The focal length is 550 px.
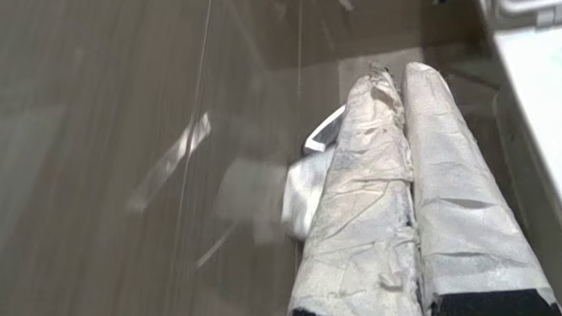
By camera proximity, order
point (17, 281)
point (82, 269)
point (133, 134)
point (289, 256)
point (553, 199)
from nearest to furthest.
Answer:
point (17, 281), point (82, 269), point (133, 134), point (553, 199), point (289, 256)

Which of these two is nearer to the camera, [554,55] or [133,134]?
[133,134]

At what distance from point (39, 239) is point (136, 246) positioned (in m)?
0.093

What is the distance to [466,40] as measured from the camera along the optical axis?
1.147 metres

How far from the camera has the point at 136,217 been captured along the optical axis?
386 mm

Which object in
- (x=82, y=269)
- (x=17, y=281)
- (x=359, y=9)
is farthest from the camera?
(x=359, y=9)

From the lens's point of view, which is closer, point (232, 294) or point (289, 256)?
point (232, 294)

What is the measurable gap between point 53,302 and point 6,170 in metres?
0.074

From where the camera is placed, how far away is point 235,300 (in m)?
0.536

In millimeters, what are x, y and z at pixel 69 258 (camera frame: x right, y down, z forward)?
(-112, 53, 317)

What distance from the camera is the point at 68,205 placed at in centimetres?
32.0

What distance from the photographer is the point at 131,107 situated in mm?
392

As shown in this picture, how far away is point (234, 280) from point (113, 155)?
0.221 meters

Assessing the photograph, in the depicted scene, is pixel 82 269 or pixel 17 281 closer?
pixel 17 281

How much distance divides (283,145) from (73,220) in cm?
44.4

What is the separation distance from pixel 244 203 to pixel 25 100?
12.52 inches

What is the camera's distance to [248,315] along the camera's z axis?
1.856 feet

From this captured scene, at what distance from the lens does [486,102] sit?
1.074 meters

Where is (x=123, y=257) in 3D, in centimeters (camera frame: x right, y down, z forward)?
(-9.7, 6.2, 36.7)

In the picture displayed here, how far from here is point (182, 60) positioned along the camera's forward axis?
0.476m

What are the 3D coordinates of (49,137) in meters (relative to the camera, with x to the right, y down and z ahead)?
(-0.122, -0.012, 0.309)

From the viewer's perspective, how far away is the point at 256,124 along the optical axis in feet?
2.130

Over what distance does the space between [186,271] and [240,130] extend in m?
0.192
